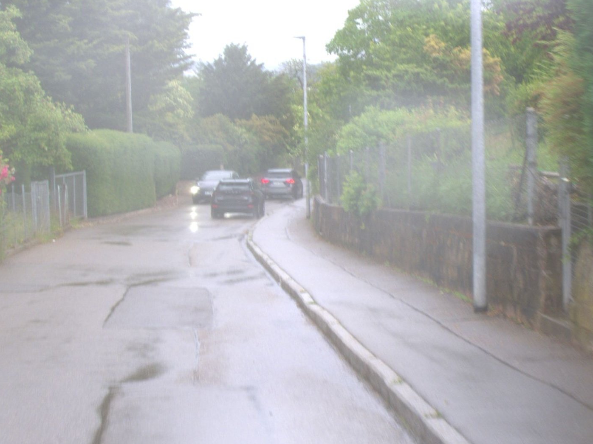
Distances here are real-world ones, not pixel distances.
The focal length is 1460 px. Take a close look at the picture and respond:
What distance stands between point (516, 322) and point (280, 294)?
209 inches

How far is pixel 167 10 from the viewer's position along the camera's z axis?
6574 centimetres

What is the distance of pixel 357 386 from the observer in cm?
1091

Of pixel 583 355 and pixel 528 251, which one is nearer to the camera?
pixel 583 355

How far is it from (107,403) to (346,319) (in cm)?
499

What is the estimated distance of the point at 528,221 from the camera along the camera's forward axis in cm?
1437

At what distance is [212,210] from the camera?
52.4 m

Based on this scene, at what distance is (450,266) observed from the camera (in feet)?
58.9

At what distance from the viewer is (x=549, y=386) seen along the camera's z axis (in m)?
9.79

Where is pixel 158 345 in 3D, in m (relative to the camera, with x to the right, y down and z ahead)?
(-1.28, 1.14, 13.48)

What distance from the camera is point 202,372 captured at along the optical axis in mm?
11520

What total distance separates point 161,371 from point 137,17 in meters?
54.2

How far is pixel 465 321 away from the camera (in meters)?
14.0

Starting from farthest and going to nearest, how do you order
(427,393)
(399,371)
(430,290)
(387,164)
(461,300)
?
(387,164) → (430,290) → (461,300) → (399,371) → (427,393)

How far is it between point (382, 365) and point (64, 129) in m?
28.6

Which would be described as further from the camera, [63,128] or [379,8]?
[379,8]

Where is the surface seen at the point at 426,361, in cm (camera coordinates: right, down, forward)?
(98, 105, 1105)

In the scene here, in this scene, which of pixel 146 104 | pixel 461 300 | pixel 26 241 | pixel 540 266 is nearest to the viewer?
pixel 540 266

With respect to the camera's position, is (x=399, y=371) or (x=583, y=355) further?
(x=583, y=355)

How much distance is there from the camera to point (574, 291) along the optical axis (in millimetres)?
12757

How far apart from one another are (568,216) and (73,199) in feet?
87.5

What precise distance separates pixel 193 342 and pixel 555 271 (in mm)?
3597

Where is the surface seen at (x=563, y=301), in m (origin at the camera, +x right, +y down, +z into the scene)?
(2.33, 0.69, 12.77)
